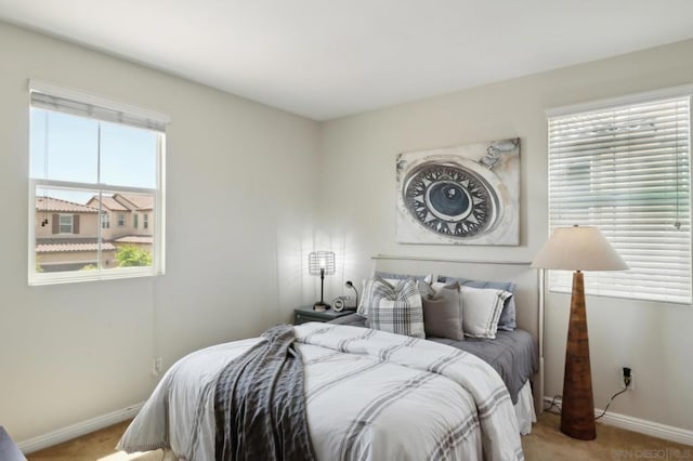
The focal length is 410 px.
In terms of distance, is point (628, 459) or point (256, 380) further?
point (628, 459)

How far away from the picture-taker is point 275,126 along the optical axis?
409 cm

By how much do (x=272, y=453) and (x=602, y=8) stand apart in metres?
2.79

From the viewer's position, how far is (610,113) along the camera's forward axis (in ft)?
9.66

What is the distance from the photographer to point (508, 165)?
3.32 metres

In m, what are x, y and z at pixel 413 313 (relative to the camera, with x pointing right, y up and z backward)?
(0.46, -0.58, -2.87)

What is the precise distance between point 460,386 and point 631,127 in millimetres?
2246

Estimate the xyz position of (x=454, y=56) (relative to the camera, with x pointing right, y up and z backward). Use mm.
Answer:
(758, 1222, -2908)

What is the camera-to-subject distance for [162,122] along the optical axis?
3.15m

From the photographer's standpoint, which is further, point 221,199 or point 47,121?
point 221,199

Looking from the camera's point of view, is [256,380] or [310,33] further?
[310,33]

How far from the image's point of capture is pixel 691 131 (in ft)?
8.72

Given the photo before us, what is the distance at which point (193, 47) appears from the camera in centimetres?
274

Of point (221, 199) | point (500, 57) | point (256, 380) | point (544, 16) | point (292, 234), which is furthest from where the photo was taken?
point (292, 234)

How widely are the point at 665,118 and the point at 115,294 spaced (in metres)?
3.93

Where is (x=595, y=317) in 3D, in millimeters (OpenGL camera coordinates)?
(1785, -626, -2971)

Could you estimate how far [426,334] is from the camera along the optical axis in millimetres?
2906

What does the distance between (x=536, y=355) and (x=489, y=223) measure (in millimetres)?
1066

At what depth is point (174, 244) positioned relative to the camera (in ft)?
10.6

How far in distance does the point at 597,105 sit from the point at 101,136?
3489mm

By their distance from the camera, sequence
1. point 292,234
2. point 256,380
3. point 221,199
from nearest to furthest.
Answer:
point 256,380 → point 221,199 → point 292,234

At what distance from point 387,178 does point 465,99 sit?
1006 millimetres

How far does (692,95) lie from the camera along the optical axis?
2.65 metres
